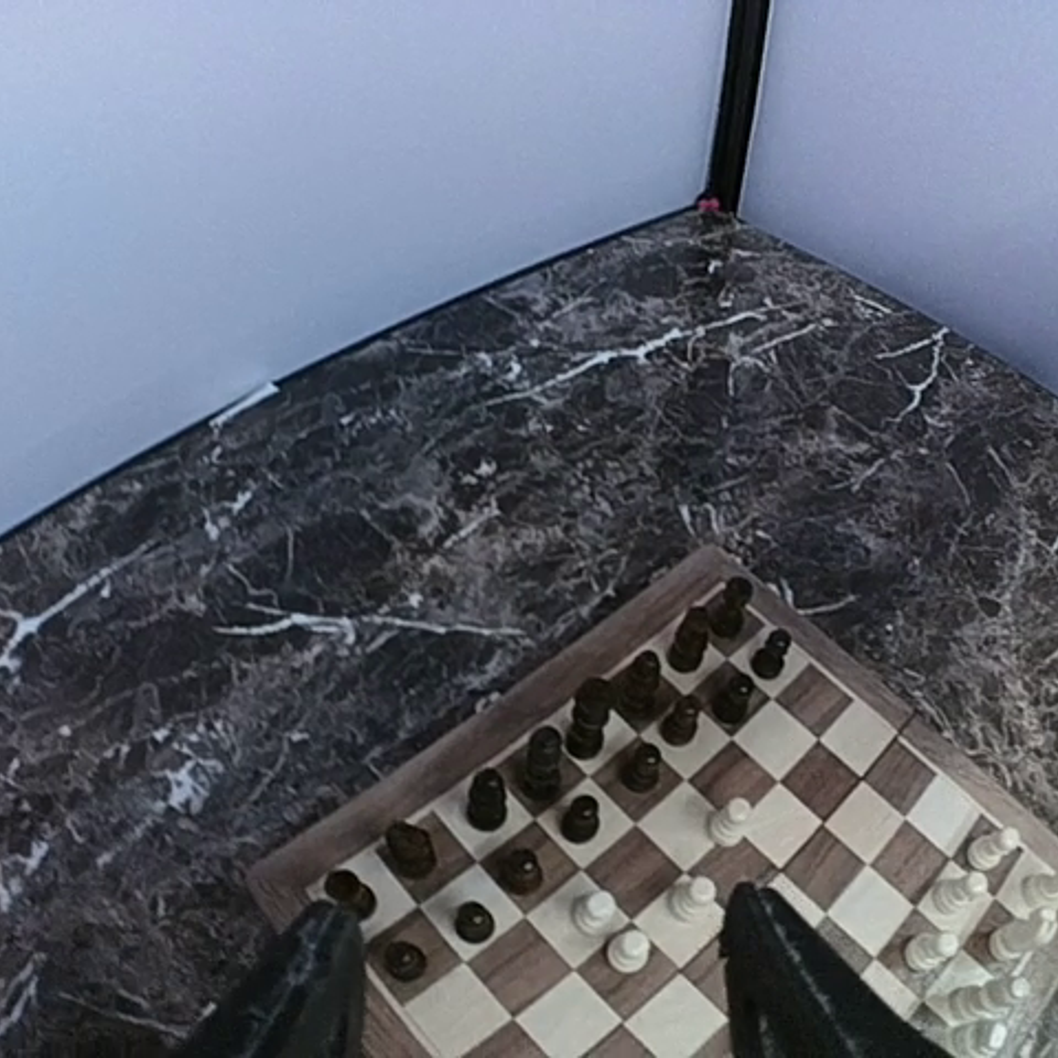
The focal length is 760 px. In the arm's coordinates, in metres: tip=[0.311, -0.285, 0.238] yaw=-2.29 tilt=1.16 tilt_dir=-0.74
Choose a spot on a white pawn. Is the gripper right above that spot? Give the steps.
White pawn: at (730, 821)
Going straight down, the gripper lands at: (522, 1038)
Error right in the image ≈ 0.083 m
Error up in the image ≈ 0.082 m
Image right, in the arm's axes = (cos(yaw), sin(yaw)) = (cos(-2.29), sin(-2.29)) = (-0.659, -0.752)
Image up, in the arm's axes = (-sin(yaw), cos(yaw)) = (0.752, -0.659)
Move = error right * image right + error up * image up = 0.083 * (-0.659, -0.752) + 0.082 * (0.752, -0.659) = (0.007, -0.116) m
Target = tip + move = (0.311, -0.285) + (0.007, -0.116) = (0.318, -0.401) m
Length of the move = sqrt(0.007^2 + (-0.116)^2) = 0.116 m
Lined up (within 0.02 m)? 0.116 >= 0.02, so no
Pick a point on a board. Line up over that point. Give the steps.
Board: at (867, 805)
Going straight down, the gripper lands at: (522, 1038)
Error right in the image ≈ 0.156 m
Error up in the image ≈ 0.091 m
Image right, in the arm's axes = (cos(yaw), sin(yaw)) = (cos(-2.29), sin(-2.29)) = (-0.659, -0.752)
Image up, in the arm's axes = (-sin(yaw), cos(yaw)) = (0.752, -0.659)
Move = error right * image right + error up * image up = 0.156 * (-0.659, -0.752) + 0.091 * (0.752, -0.659) = (-0.034, -0.177) m
Target = tip + move = (0.311, -0.285) + (-0.034, -0.177) = (0.277, -0.462) m
Length of the move = sqrt((-0.034)^2 + (-0.177)^2) = 0.180 m
Already lined up (within 0.02 m)? 0.180 >= 0.02, so no
